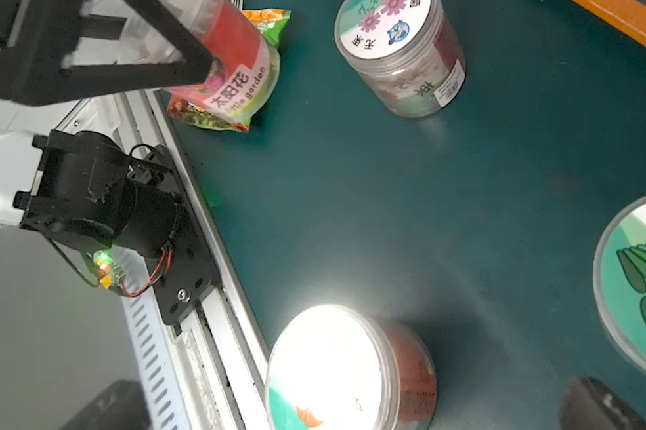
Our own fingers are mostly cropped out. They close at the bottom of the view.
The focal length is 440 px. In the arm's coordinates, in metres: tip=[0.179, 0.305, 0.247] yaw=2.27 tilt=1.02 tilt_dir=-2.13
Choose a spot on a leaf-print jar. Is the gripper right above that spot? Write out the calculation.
Leaf-print jar: at (394, 34)
Going straight down, the gripper lands at: (512, 410)
Offset right in the picture: about -0.032 m
Offset up in the picture: about 0.226 m
Picture right, in the arm's axes = (cos(yaw), sin(yaw)) = (cos(2.27), sin(2.27)) = (-0.644, 0.765)
Picture up, in the arm's axes = (-sin(yaw), cos(yaw)) = (-0.765, -0.644)
Move = offset right * picture right + offset up * picture up = -0.032 * (-0.644, 0.765) + 0.226 * (-0.765, -0.644) = (-0.152, -0.170) m
New position = tip + move = (0.179, 0.305) + (-0.152, -0.170) = (0.027, 0.135) m
Distance to move = sqrt((-0.152)^2 + (-0.170)^2) = 0.228 m
Lined up (within 0.02 m)? 0.228 >= 0.02, so no
